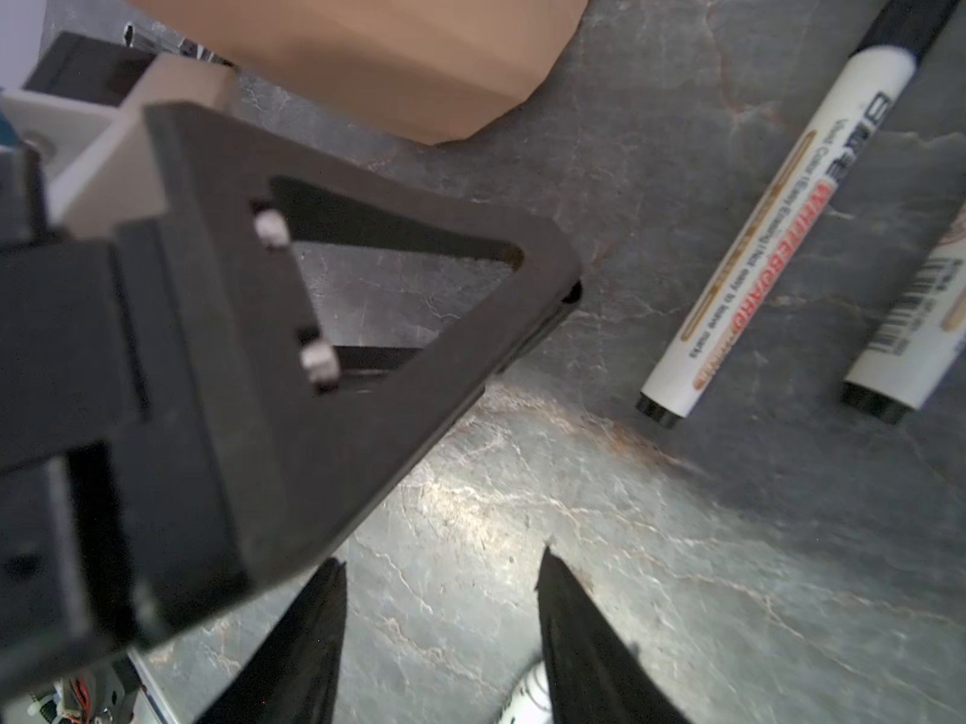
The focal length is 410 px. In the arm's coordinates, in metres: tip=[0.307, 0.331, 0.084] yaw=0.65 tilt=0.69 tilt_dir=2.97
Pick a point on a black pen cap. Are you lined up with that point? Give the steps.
Black pen cap: at (907, 26)
Going straight down, the gripper lands at: (526, 491)
Gap right in the picture: about 0.101 m
Gap up in the picture: about 0.124 m
Picture right, in the arm's axes = (cos(yaw), sin(yaw)) = (cos(0.65), sin(0.65)) = (0.796, 0.605)
Picture up, in the arm's axes = (-sin(yaw), cos(yaw)) = (-0.605, 0.796)
Move = gap right * picture right + gap up * picture up = 0.101 * (0.796, 0.605) + 0.124 * (-0.605, 0.796) = (0.005, 0.160) m
Goal = tip + move = (0.307, 0.331) + (0.005, 0.160) = (0.312, 0.491) m
Length of the move = sqrt(0.005^2 + 0.160^2) = 0.160 m
Lined up (within 0.02 m)? 0.160 >= 0.02, so no
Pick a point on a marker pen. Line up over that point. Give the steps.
Marker pen: at (875, 76)
Going straight down, the gripper lands at: (526, 491)
Gap right in the picture: about 0.094 m
Gap up in the picture: about 0.114 m
Picture right, in the arm's axes = (cos(yaw), sin(yaw)) = (cos(0.65), sin(0.65)) = (0.796, 0.605)
Picture up, in the arm's axes = (-sin(yaw), cos(yaw)) = (-0.605, 0.796)
Move = gap right * picture right + gap up * picture up = 0.094 * (0.796, 0.605) + 0.114 * (-0.605, 0.796) = (0.006, 0.148) m
Goal = tip + move = (0.307, 0.331) + (0.006, 0.148) = (0.313, 0.479) m
Length of the move = sqrt(0.006^2 + 0.148^2) = 0.148 m
Lined up before the move (within 0.02 m)? 0.148 >= 0.02, so no
